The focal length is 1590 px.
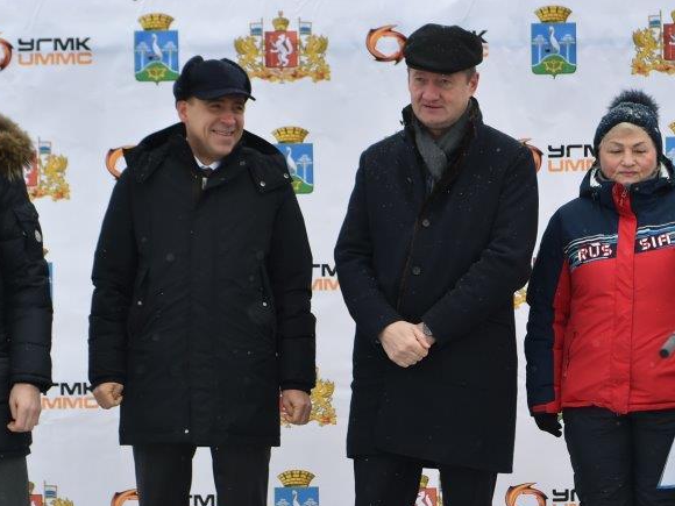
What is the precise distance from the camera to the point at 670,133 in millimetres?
5158

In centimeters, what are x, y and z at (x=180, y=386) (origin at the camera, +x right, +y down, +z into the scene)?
(-44, 38, 448)

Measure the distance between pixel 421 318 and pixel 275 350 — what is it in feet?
1.53

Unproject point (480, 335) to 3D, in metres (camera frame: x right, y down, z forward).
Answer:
(0.40, 0.23, 4.41)

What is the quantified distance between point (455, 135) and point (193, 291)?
0.86m

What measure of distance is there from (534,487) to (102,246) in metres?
1.63

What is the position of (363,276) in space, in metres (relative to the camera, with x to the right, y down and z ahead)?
(0.07, 0.07, 4.46)

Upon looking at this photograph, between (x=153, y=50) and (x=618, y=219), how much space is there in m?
1.67

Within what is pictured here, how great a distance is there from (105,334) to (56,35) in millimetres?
1189

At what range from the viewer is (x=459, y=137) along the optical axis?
4.50 metres

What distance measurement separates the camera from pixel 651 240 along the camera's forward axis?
14.8ft

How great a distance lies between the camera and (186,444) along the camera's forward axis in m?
4.50

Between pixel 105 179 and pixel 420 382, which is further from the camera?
pixel 105 179

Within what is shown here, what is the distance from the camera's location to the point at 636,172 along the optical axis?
14.8 ft

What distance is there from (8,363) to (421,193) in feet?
4.12

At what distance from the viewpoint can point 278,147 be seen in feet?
17.1

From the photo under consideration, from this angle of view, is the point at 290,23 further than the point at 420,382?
Yes

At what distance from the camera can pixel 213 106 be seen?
456 cm

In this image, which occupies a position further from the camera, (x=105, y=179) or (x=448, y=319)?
(x=105, y=179)

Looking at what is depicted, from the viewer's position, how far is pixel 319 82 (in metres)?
5.22

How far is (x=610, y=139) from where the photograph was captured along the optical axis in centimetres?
453
